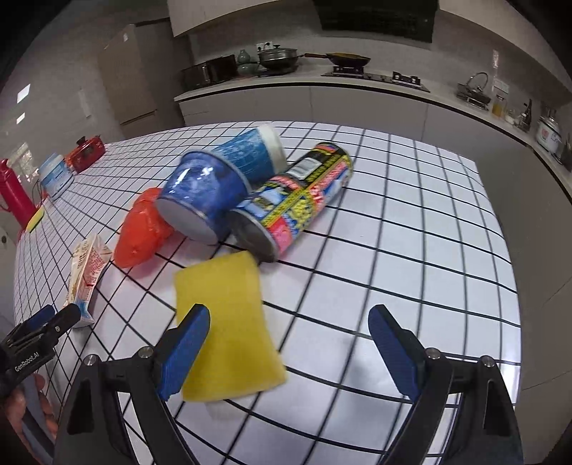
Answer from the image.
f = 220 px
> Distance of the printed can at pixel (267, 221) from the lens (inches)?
5.8 in
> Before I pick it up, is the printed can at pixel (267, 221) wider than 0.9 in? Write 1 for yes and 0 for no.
1
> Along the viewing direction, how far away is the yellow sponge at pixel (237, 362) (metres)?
0.112 m
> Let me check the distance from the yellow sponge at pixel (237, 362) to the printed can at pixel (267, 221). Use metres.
0.091 m
